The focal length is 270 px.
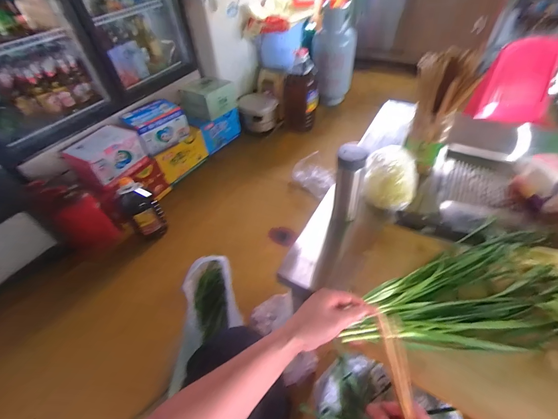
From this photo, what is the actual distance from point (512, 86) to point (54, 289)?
2342mm

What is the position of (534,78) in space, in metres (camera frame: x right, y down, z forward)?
(1.245, -0.636, 1.304)

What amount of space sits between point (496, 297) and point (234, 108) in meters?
1.768

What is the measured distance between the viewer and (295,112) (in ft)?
6.459

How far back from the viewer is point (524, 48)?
1.258 meters

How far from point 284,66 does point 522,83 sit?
1.332 metres

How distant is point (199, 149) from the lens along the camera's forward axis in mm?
1724

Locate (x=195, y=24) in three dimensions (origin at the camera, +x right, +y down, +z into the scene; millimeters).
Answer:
(-523, -1150, 1671)

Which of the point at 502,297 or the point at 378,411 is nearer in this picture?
the point at 378,411

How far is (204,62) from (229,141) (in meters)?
0.538

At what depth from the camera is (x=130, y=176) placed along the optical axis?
1.347 meters

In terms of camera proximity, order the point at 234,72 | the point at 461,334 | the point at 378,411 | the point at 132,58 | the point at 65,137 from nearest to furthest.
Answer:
the point at 378,411
the point at 461,334
the point at 65,137
the point at 132,58
the point at 234,72

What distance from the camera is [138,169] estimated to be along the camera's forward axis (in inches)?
55.05

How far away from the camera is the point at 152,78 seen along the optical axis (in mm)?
1509

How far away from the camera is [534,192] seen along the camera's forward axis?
0.697 metres

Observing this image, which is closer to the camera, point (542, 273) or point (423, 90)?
point (542, 273)

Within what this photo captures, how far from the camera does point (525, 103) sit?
1.363m

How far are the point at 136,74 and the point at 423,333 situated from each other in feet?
5.595

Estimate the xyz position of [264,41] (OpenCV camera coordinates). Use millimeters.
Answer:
(-103, -1177, 1882)

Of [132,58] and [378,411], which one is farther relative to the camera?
[132,58]

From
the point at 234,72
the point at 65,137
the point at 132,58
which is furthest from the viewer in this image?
the point at 234,72

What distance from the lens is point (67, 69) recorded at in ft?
4.791

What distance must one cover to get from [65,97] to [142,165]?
1.575ft
